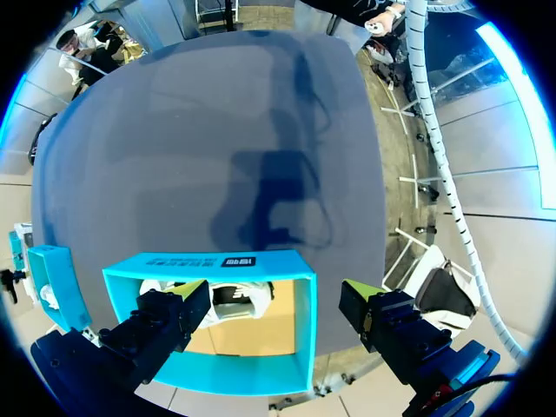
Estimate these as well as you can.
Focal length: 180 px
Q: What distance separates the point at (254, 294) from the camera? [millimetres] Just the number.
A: 273
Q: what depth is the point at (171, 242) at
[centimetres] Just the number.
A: 35.3
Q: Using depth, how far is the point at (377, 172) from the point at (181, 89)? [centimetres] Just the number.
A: 53.5
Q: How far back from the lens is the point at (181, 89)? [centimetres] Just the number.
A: 34.2
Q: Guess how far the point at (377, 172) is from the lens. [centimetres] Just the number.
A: 39.1
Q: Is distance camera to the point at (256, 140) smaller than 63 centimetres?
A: yes
